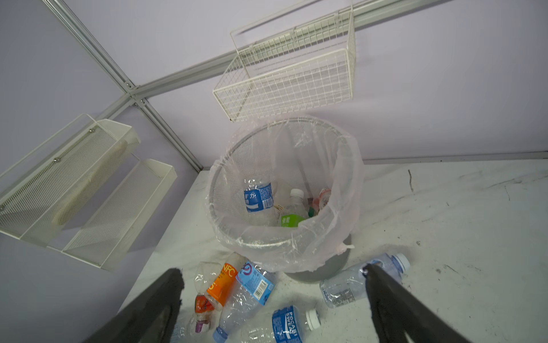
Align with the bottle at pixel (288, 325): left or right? right
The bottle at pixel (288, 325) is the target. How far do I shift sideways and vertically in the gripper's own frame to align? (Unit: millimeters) 36 to the right, 338 down
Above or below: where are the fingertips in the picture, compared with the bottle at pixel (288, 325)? above
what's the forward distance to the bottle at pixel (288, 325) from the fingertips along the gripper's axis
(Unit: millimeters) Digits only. 140
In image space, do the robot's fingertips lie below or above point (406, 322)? above
